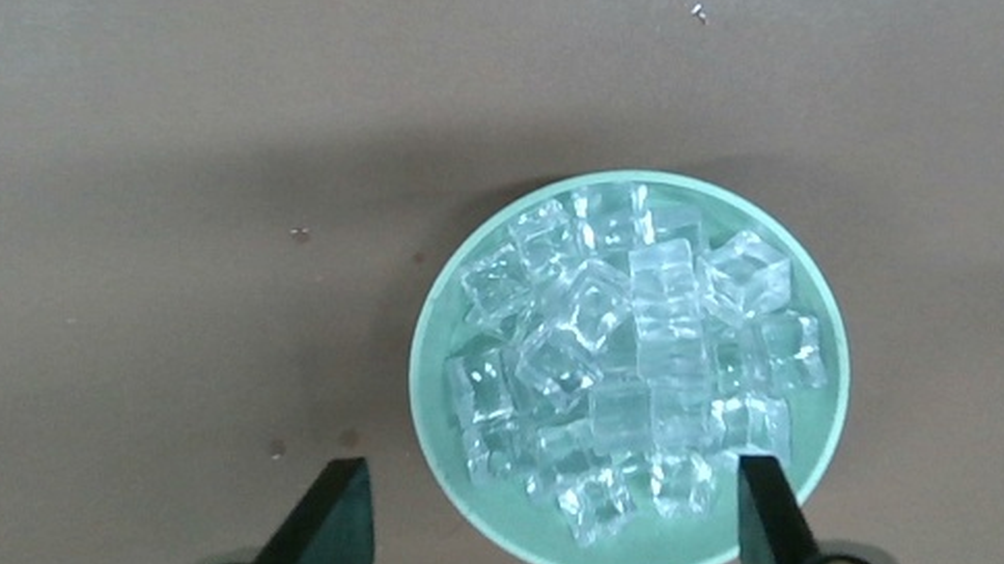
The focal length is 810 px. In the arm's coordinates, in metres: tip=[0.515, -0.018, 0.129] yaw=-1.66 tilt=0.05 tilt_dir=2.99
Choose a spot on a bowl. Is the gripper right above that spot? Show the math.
Bowl: at (654, 548)
Going straight down, the gripper lands at: (570, 332)
Gap right in the picture ≈ 0.027 m
Gap up in the picture ≈ -0.073 m
Picture right, in the arm's axes = (cos(yaw), sin(yaw)) = (cos(-1.66), sin(-1.66)) = (-0.089, -0.996)
Picture up, in the arm's axes = (-sin(yaw), cos(yaw)) = (0.996, -0.089)
Move = gap right * picture right + gap up * picture up = 0.027 * (-0.089, -0.996) + (-0.073) * (0.996, -0.089) = (-0.075, -0.020) m
New position = tip + move = (0.515, -0.018) + (-0.075, -0.020) = (0.440, -0.038) m
Distance to move = sqrt((-0.075)^2 + (-0.020)^2) = 0.078 m
Lined up (within 0.02 m)? 0.078 >= 0.02, so no
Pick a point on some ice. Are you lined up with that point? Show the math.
Ice: at (747, 274)
Going straight down, the gripper lands at: (570, 332)
Gap right in the picture ≈ 0.055 m
Gap up in the picture ≈ 0.020 m
Picture right, in the arm's axes = (cos(yaw), sin(yaw)) = (cos(-1.66), sin(-1.66)) = (-0.089, -0.996)
Picture up, in the arm's axes = (-sin(yaw), cos(yaw)) = (0.996, -0.089)
Move = gap right * picture right + gap up * picture up = 0.055 * (-0.089, -0.996) + 0.020 * (0.996, -0.089) = (0.015, -0.057) m
New position = tip + move = (0.515, -0.018) + (0.015, -0.057) = (0.530, -0.075) m
Distance to move = sqrt(0.015^2 + (-0.057)^2) = 0.059 m
Lined up (within 0.02 m)? 0.059 >= 0.02, so no
